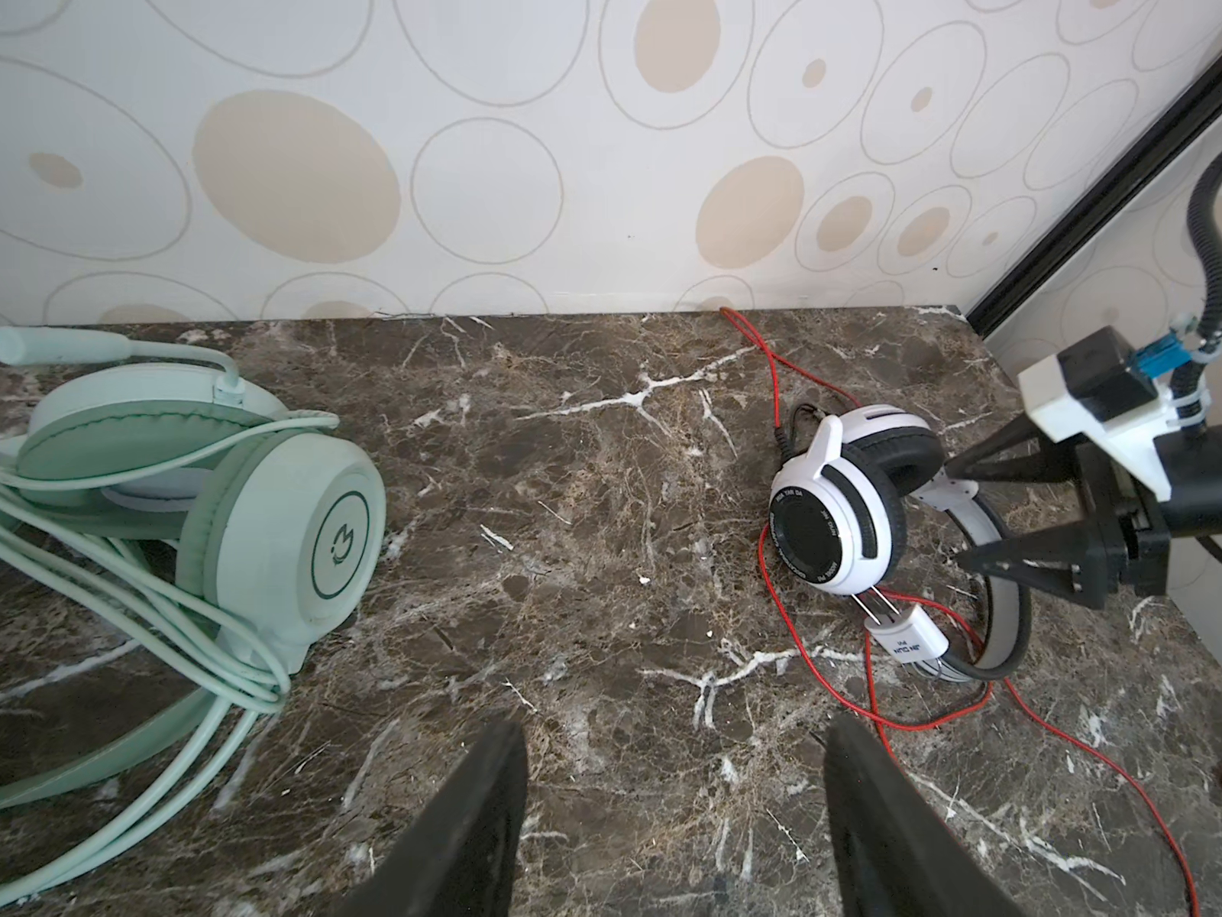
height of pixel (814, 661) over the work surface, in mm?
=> 0
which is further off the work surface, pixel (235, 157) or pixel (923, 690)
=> pixel (235, 157)
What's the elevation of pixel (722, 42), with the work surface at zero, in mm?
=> 210
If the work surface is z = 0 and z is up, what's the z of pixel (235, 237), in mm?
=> 57
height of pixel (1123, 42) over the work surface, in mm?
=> 275
